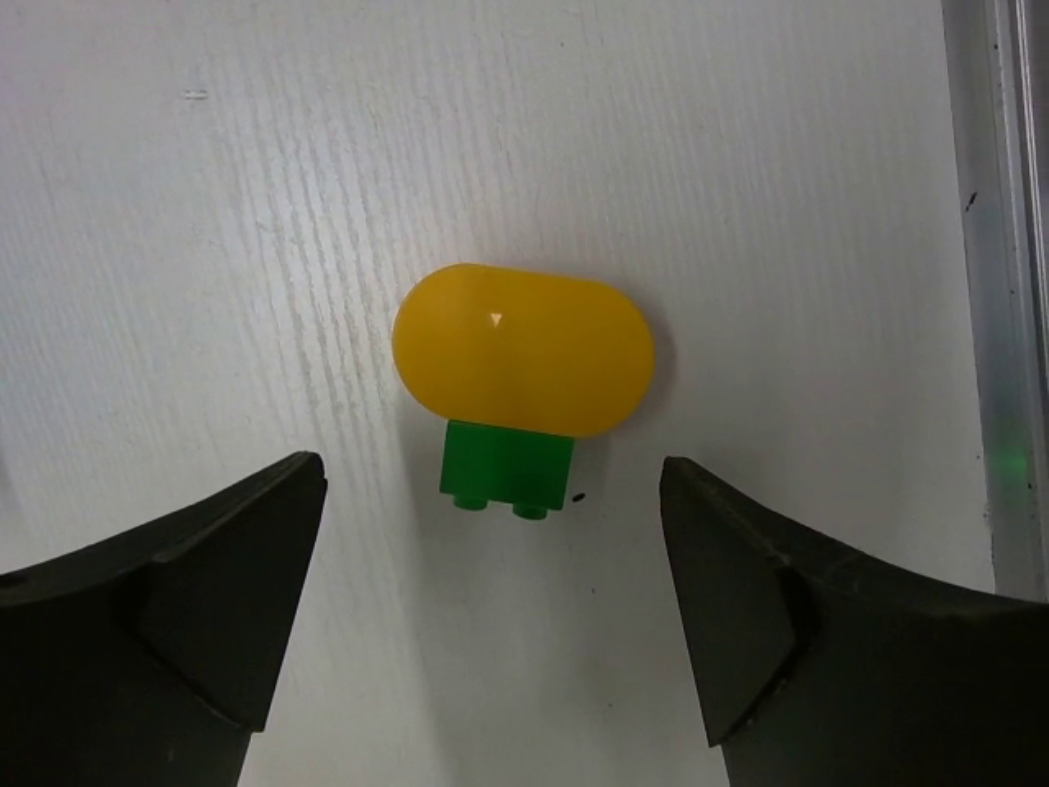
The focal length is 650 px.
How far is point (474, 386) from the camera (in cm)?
15.8
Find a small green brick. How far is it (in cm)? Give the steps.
Position in the image: (508, 466)
Opposite edges: (443, 461), (566, 480)
Apparent size = sqrt((566 - 443)**2 + (480 - 461)**2) = 124 px
True size ~ 3.2 cm
Depth = focal length * true size / apparent size = 650 * 3.2 / 124 = 16.8 cm
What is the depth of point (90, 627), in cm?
7.0
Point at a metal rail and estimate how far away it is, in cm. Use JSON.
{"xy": [1008, 295], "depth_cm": 17.9}
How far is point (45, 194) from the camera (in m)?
0.185
